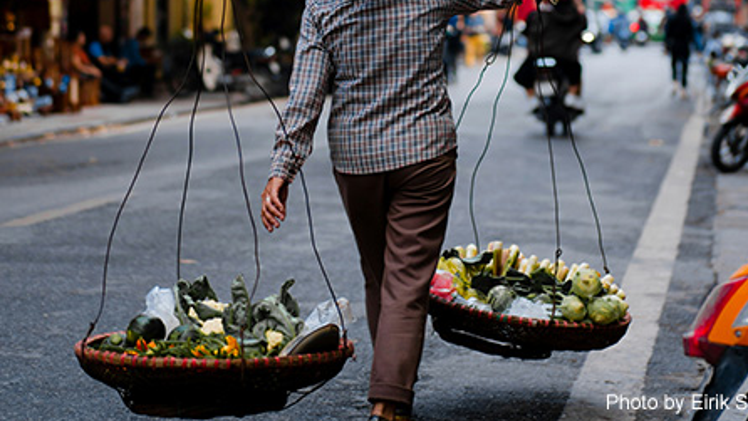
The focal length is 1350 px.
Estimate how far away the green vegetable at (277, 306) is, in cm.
426.6
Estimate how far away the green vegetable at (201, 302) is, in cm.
446.5
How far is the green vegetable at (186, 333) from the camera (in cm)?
413.7
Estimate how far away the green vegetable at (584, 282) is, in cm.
468.4
